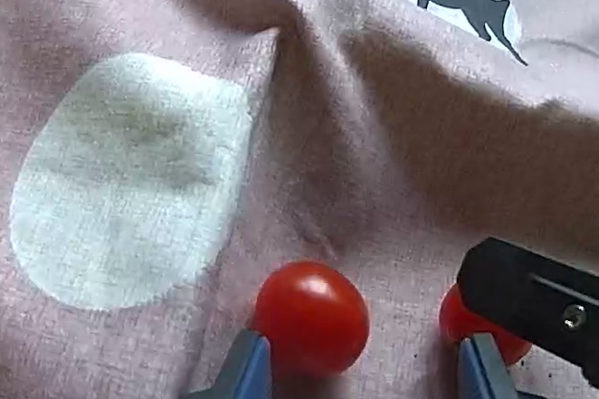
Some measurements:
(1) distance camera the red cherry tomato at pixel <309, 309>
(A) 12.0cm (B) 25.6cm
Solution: (A)
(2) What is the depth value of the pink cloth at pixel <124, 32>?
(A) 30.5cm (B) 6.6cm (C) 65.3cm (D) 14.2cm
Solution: (D)
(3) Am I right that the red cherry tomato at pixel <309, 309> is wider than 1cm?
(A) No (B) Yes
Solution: (B)
